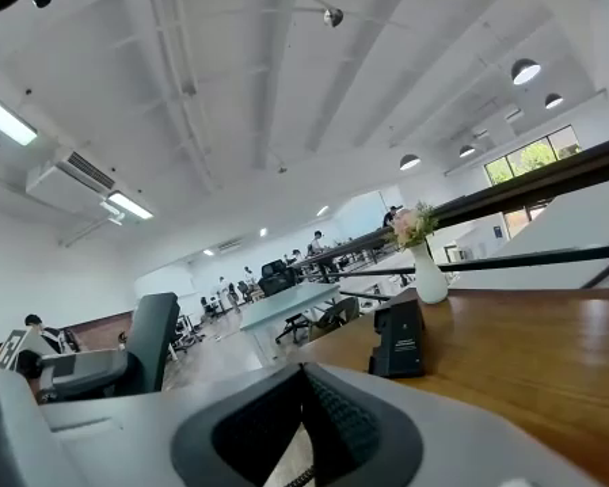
deeper of the spot at pixel column 284, row 115 and the spot at pixel column 366, row 243: the spot at pixel column 284, row 115
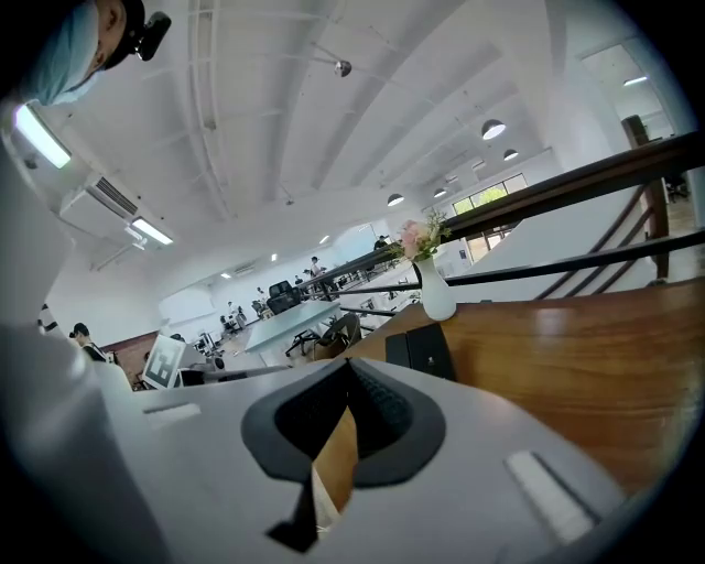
deeper of the spot at pixel column 255, row 273 and the telephone at column 424, row 350: the spot at pixel column 255, row 273
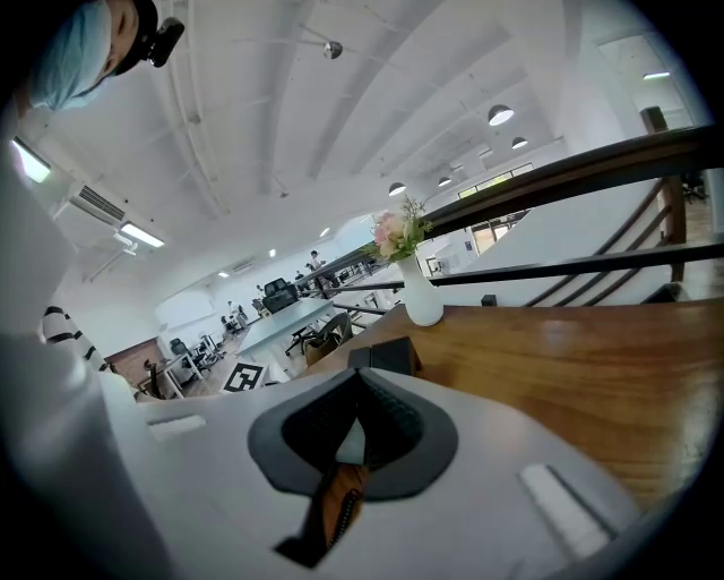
deeper of the spot at pixel column 214, row 347 and the phone at column 386, row 354: the spot at pixel column 214, row 347
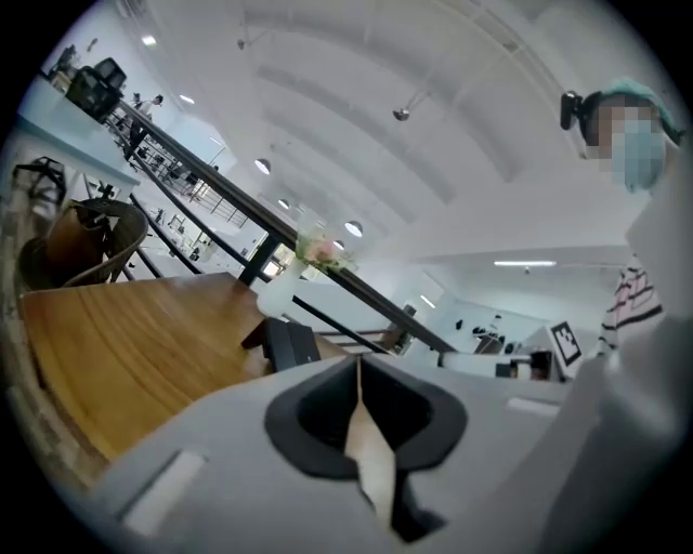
deeper of the telephone at column 289, row 344 and the spot at pixel column 326, row 160: the spot at pixel column 326, row 160
